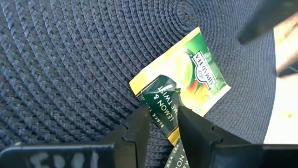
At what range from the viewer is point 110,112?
0.09 meters

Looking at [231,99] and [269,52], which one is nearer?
[231,99]

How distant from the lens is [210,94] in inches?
5.05

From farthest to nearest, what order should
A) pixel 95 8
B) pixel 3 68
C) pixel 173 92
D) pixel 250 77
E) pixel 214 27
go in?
1. pixel 250 77
2. pixel 214 27
3. pixel 173 92
4. pixel 95 8
5. pixel 3 68

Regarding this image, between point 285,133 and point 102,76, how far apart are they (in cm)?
26.4

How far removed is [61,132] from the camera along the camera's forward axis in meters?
0.08

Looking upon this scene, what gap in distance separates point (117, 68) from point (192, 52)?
63mm

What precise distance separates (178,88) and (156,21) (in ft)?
0.17

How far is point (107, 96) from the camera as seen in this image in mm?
86

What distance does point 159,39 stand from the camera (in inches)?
4.18

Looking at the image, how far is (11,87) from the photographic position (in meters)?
0.07

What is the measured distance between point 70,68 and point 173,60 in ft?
0.22

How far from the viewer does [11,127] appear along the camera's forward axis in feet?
0.22

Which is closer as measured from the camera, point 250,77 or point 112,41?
point 112,41

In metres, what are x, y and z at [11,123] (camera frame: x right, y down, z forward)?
(-0.062, 0.017, 0.066)

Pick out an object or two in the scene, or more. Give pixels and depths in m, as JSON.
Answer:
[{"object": "green tea sachet", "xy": [180, 84], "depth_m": 0.113}]

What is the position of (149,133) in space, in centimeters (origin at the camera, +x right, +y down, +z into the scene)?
(0.0, 3.2, 10.0)

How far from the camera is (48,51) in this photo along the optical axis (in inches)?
3.01
